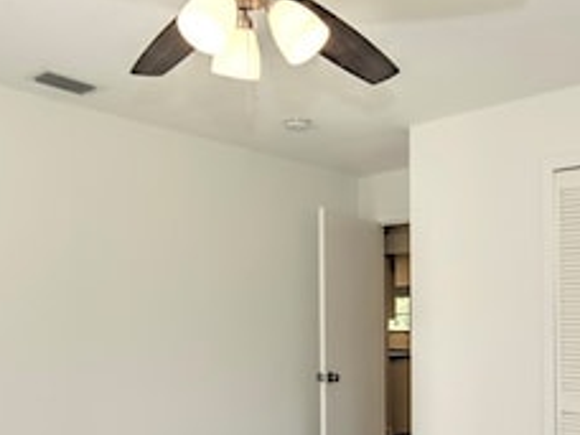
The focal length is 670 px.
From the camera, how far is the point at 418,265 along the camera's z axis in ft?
12.8

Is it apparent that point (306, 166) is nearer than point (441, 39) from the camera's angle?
No

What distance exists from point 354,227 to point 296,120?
1125mm

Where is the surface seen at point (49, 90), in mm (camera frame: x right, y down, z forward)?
(-1175, -599, 3560)

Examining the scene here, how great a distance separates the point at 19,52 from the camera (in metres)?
3.09

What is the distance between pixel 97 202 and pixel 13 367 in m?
0.99

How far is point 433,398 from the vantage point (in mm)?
3741

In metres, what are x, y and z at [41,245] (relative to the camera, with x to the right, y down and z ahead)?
(-1.25, 0.17, 3.55)

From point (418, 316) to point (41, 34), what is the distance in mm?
2399

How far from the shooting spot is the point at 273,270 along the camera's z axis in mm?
4640

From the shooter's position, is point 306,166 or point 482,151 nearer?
point 482,151

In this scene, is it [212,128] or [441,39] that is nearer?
[441,39]

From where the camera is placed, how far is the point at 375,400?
4.78 metres

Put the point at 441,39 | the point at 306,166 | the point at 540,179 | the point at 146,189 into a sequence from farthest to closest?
the point at 306,166 → the point at 146,189 → the point at 540,179 → the point at 441,39

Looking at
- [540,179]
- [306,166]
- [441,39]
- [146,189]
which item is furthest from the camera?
[306,166]

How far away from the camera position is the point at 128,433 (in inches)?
147

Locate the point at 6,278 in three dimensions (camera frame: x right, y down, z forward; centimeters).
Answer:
(-138, 33, 340)

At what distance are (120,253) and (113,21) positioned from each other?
58.7 inches

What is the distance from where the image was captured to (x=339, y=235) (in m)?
4.59

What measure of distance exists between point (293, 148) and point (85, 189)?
1.42 meters

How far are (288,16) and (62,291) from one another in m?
2.39

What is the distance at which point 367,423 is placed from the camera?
4696 millimetres

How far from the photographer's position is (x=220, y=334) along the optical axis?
14.0 ft
